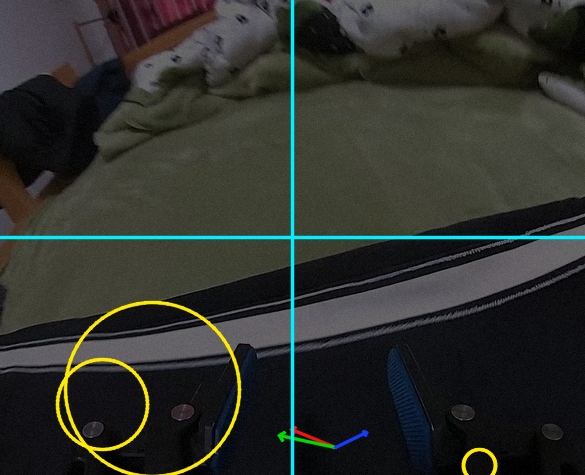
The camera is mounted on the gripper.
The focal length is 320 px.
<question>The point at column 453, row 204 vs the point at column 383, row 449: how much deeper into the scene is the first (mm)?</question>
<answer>136 mm.</answer>
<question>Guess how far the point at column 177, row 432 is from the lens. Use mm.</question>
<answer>The point at column 177, row 432 sits about 64 mm away.</answer>
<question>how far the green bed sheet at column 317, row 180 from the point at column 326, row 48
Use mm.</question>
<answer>Around 391 mm.</answer>
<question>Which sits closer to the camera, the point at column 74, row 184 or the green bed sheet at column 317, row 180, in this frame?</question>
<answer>The green bed sheet at column 317, row 180 is closer.</answer>
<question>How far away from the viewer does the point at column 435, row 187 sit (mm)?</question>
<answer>Close to 304 mm.</answer>
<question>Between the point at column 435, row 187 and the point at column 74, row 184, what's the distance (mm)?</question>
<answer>I'd say 1000 mm.</answer>
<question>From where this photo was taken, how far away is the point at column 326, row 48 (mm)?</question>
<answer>That's 573 mm.</answer>
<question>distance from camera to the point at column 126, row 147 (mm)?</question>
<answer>The point at column 126, row 147 sits about 779 mm away.</answer>
